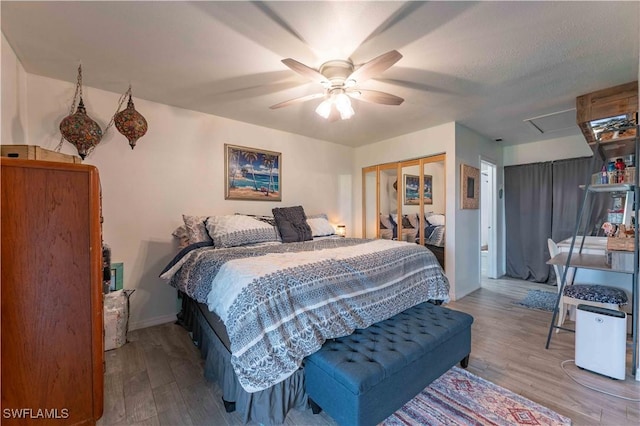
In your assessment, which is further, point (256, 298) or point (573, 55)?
point (573, 55)

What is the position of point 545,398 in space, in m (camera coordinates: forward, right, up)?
(1.74, 1.49, -1.22)

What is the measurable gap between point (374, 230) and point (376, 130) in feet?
5.82

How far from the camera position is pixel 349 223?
5.03m

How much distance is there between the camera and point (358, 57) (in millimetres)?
2113

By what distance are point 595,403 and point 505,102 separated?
2.82 meters

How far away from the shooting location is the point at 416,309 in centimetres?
221

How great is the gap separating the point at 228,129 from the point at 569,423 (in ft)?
13.3

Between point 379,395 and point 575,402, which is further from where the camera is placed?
point 575,402

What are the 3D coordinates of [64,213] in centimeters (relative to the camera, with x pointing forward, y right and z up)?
(122, -118, 0)

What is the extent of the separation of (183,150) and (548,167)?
5667 mm

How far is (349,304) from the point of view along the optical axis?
5.92 feet

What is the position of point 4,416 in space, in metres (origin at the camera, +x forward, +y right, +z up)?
(1.10, -1.31, -0.84)

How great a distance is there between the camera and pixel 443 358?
1767 mm

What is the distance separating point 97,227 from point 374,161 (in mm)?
4142

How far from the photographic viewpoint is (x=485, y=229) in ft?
21.0

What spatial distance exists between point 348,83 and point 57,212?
203 cm

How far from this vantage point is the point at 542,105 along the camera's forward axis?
3088mm

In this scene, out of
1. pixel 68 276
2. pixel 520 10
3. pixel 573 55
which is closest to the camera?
pixel 68 276

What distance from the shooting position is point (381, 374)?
1.37 m

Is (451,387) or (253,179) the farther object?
(253,179)

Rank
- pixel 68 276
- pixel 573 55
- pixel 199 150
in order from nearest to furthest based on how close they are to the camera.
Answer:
pixel 68 276, pixel 573 55, pixel 199 150

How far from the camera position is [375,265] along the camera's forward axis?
210 cm
